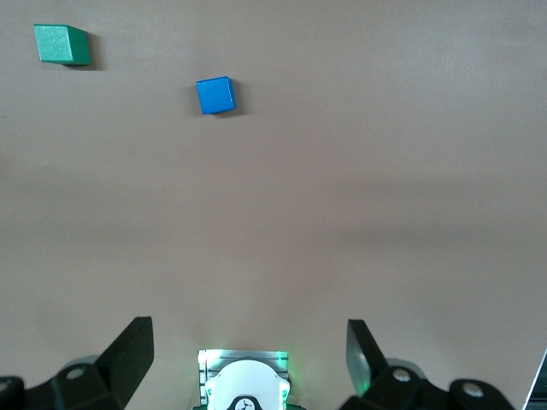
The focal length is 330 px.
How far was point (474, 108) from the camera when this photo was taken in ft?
1.843

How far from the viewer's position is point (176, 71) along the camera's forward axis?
539 mm

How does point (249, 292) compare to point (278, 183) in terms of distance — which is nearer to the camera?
point (278, 183)

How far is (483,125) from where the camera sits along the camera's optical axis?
572 millimetres

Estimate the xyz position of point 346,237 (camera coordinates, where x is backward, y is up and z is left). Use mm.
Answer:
(-634, -59, -136)

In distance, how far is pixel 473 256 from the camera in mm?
651

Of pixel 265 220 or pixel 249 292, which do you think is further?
pixel 249 292

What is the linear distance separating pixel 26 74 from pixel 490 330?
101.1 cm

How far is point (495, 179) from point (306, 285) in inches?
15.96

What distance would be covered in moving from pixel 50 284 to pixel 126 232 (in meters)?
0.204

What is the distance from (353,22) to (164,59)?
0.308 metres

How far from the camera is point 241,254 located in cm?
64.3

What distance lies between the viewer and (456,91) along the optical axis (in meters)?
0.554

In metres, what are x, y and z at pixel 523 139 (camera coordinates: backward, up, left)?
(-0.580, 0.118, -0.439)

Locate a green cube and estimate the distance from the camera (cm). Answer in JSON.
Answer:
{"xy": [60, 43], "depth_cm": 47.8}

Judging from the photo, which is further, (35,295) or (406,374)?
(35,295)

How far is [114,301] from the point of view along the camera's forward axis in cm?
67.2

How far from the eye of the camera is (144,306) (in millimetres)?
677
